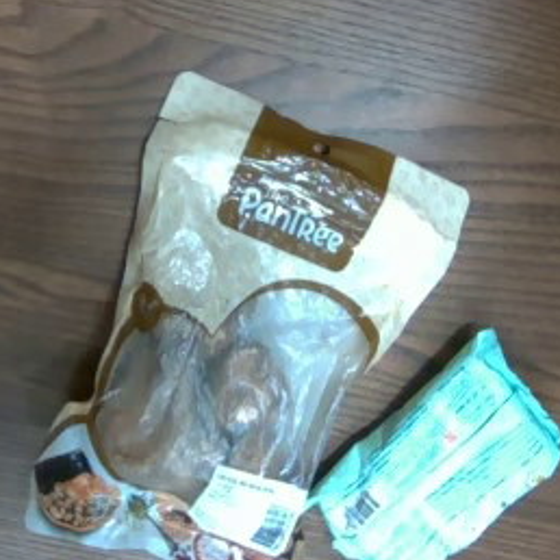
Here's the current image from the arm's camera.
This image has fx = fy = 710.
Give me the range from the camera to the teal packet seen at (439, 465).

around 13.5 in

Need to know how long the teal packet seen at (439, 465) is before moving on.

around 4.8 in

The teal packet seen at (439, 465) less wide than 4 in?

yes

What's the depth of the brown snack pouch seen at (259, 337) in this frame?

around 13.1 in

How far apart are the brown snack pouch seen at (259, 337) and the teal packet seen at (439, 465) in real space, point to point?

around 4.3 in

